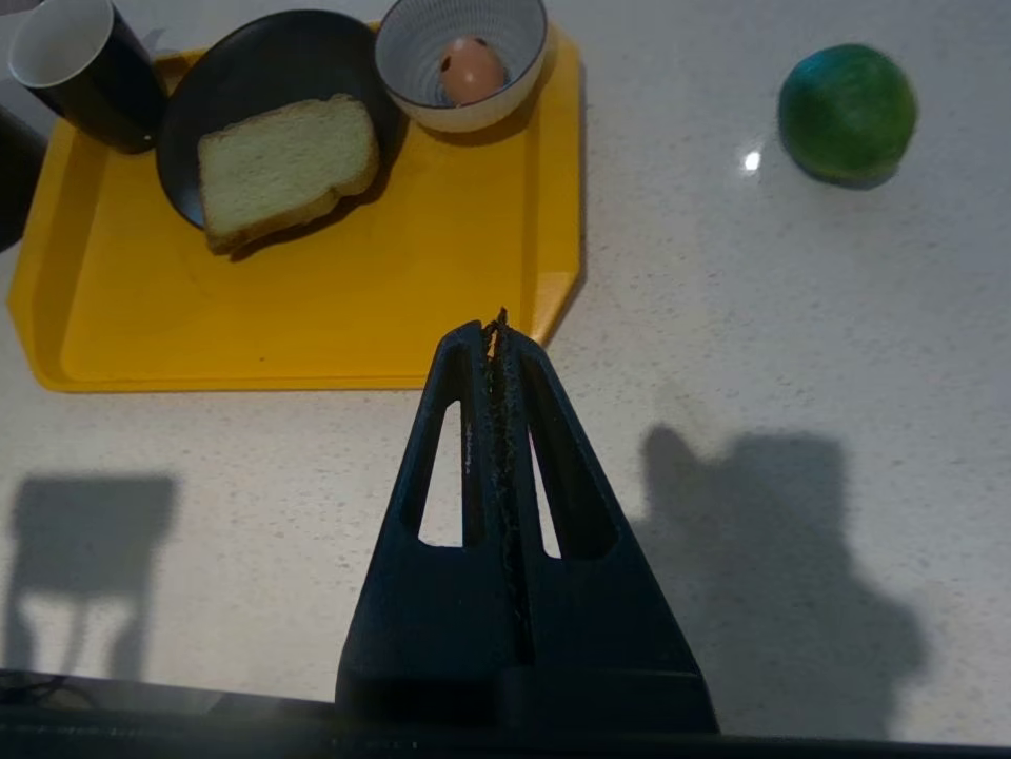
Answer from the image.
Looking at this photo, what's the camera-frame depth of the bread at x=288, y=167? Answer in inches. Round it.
19
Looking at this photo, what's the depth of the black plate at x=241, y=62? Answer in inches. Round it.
21
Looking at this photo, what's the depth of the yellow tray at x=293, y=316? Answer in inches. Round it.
19
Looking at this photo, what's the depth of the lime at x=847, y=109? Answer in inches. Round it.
15
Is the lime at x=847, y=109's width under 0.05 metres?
no
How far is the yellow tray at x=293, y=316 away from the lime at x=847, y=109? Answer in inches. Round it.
14
